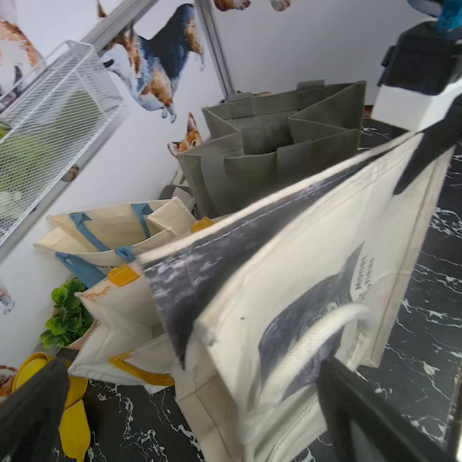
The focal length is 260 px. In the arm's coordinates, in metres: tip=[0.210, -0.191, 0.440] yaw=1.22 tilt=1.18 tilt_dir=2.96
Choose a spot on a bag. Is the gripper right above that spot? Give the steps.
Bag: at (309, 122)
Spot straight below the gripper: (299, 428)
Gap right in the image ≈ 0.111 m
Gap up in the image ≈ 0.299 m
Image right, in the arm's axes = (cos(yaw), sin(yaw)) = (cos(1.22), sin(1.22)) = (0.344, 0.939)
Image up, in the arm's axes = (-sin(yaw), cos(yaw)) = (-0.939, 0.344)
Move = gap right · image right + gap up · image up = 0.111 · (0.344, 0.939) + 0.299 · (-0.939, 0.344) = (-0.243, 0.207) m
Target = tip + move = (0.210, -0.191) + (-0.243, 0.207) = (-0.033, 0.016) m
Distance to move = √((-0.243)² + 0.207²) = 0.319 m
Lined up (within 0.02 m)? 0.319 ≥ 0.02, so no
